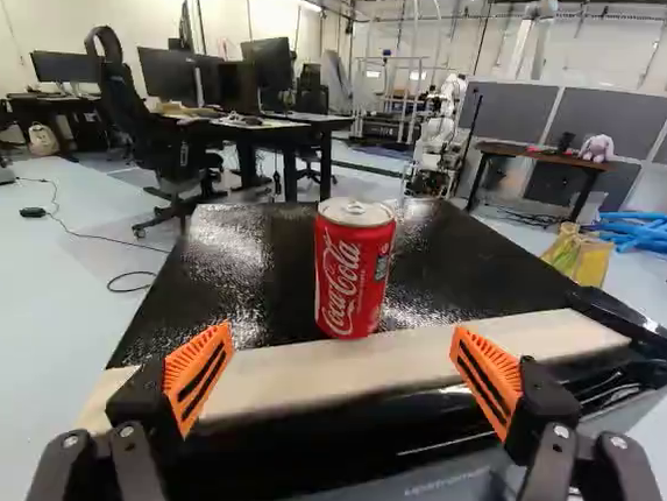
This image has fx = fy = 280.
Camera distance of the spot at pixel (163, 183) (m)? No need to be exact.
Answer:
2.07 m
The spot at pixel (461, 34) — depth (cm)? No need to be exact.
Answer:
624 cm
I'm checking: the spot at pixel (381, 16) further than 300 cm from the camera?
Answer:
Yes
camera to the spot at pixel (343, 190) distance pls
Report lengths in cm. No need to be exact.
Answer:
338 cm
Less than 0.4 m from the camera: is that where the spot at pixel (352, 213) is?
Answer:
Yes
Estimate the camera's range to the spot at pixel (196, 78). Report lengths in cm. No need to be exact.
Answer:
245 cm
